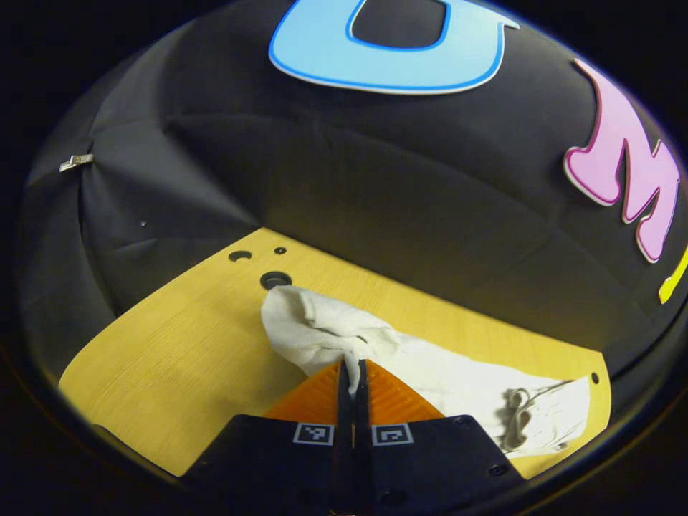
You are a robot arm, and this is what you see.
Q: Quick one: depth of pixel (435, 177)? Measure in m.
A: about 0.234 m
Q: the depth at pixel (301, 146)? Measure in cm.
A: about 26.0 cm
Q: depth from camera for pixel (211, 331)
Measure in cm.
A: about 24.9 cm
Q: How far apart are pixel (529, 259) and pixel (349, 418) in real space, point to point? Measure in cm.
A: about 32.6 cm
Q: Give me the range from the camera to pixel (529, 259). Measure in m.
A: about 0.250 m
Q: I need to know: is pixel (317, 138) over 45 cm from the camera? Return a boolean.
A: false
